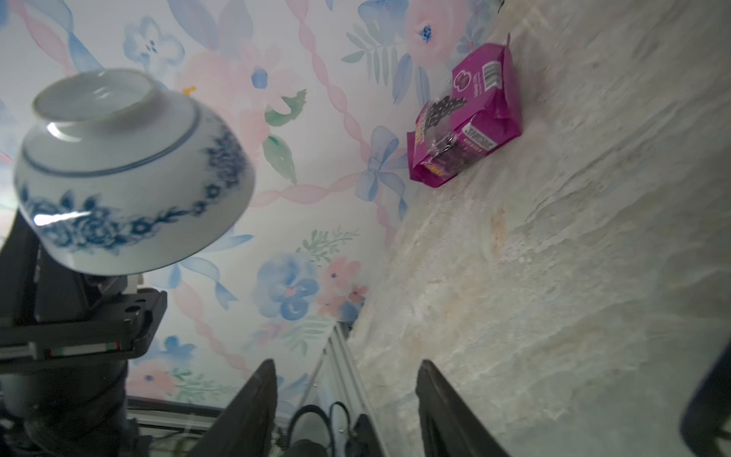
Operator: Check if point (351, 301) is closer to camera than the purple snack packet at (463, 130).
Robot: no
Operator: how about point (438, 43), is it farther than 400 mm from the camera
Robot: yes
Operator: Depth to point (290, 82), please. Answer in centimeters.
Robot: 44.6 cm
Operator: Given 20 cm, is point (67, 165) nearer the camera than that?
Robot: yes
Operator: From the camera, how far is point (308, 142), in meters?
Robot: 0.480 m
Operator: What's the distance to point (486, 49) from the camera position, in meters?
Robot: 0.351 m
